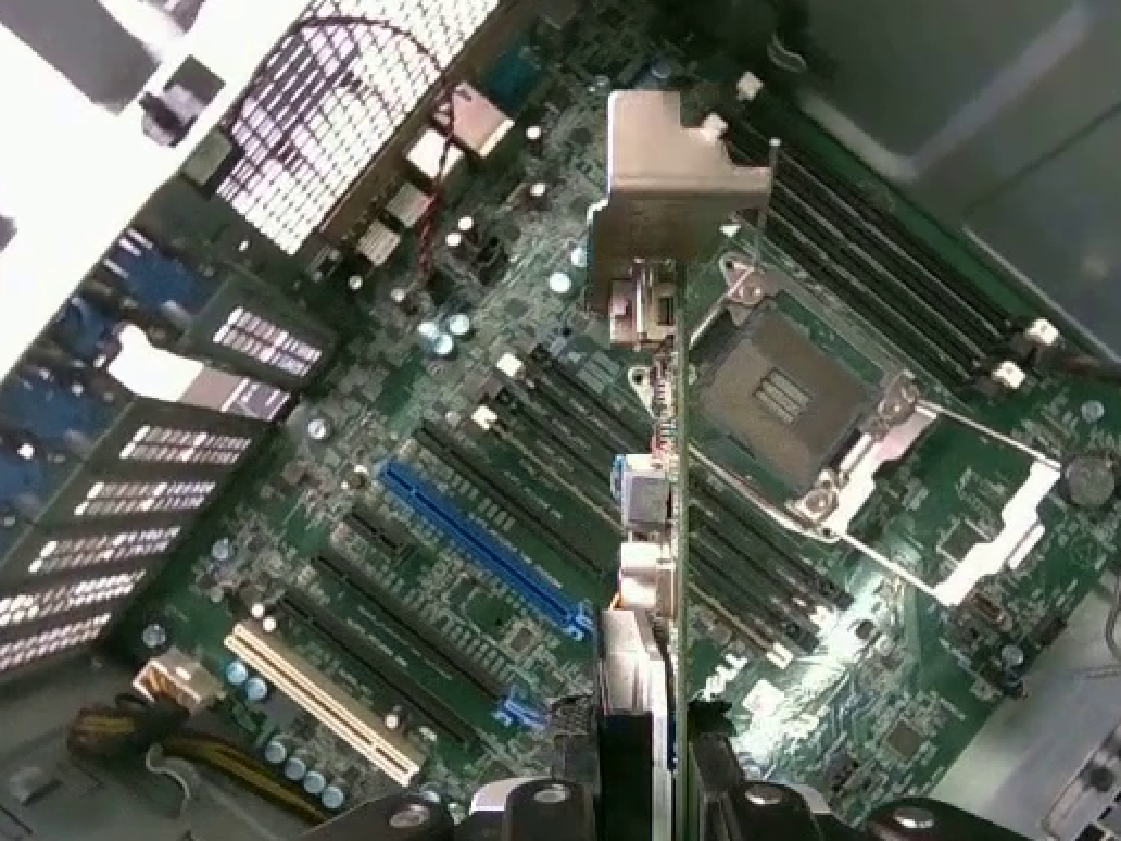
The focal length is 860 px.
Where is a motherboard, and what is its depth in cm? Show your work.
Location: (392, 592)
Edge pixels: (335, 288), (961, 749)
Span in pixels = sqrt((961 - 335)**2 + (749 - 288)**2) = 777 px
Actual span ~ 29.8 cm
Distance from the camera = focal length * actual span / span in pixels = 860 * 29.8 / 777 = 33.0 cm
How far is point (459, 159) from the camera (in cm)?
29.9
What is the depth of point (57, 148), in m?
0.34
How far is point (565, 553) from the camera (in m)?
0.32
